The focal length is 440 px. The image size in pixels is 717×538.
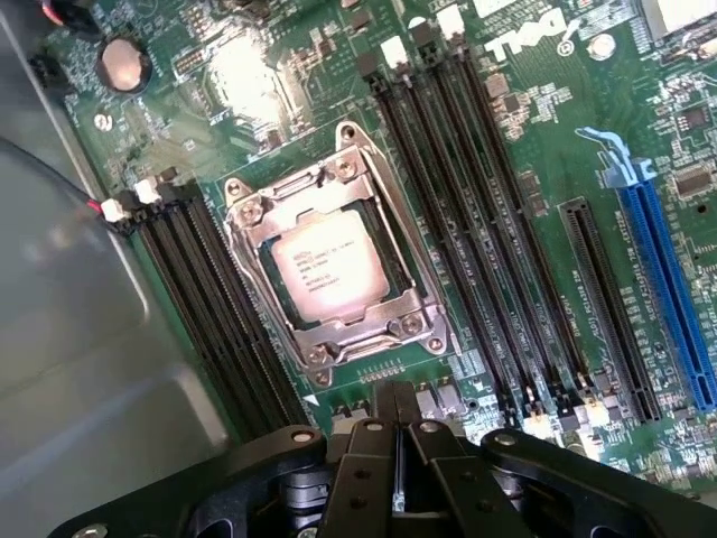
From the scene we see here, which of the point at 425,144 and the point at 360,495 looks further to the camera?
the point at 425,144

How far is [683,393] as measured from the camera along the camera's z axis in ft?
0.567

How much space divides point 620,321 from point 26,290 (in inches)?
8.69

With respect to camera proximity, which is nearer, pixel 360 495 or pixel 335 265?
pixel 360 495

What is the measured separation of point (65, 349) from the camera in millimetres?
169

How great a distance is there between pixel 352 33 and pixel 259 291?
4.48 inches

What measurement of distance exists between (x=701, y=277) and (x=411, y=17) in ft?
0.475

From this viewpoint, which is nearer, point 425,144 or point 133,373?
point 425,144

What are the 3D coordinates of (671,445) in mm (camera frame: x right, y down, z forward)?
(129, 71, 179)

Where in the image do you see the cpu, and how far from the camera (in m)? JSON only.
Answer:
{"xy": [332, 269], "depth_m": 0.186}

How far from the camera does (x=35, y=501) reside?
14.3 cm

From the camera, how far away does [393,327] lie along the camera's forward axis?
0.622ft

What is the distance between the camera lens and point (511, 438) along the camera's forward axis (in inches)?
4.09

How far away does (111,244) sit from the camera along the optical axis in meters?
0.207

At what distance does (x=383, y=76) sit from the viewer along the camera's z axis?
0.513ft

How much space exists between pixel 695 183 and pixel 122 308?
0.237 meters

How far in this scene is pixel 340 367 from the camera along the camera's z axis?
20.5cm

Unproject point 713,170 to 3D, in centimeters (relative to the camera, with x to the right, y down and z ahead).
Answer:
(12.5, -3.6, 15.3)
